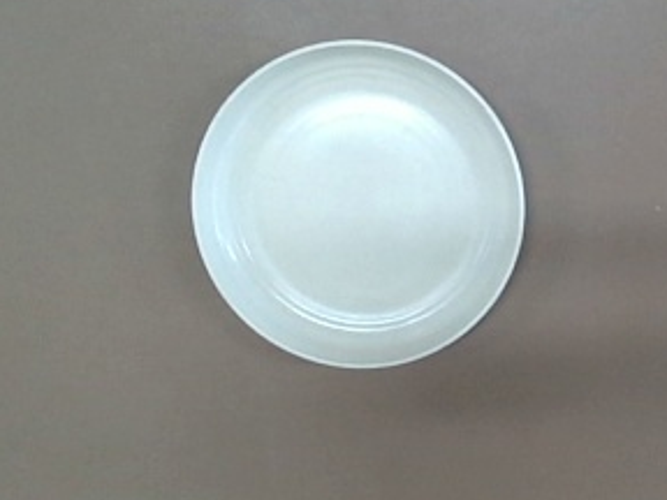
<question>Estimate the camera's range to the spot at pixel [207, 471]. Use a full sentence.</question>
<answer>From the lens, the spot at pixel [207, 471] is about 61.4cm away.</answer>
<question>Locate a beige plate and estimate the distance from the camera (cm).</question>
<answer>[360, 204], 55.7cm</answer>
